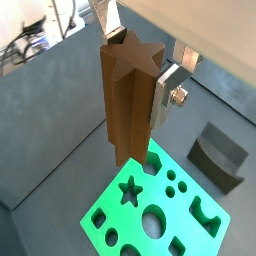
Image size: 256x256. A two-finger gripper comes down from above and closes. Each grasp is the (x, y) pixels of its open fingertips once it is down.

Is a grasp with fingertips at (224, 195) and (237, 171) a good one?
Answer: No

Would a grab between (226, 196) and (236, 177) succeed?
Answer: No

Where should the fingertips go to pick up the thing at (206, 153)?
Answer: [[226, 166], [235, 201]]

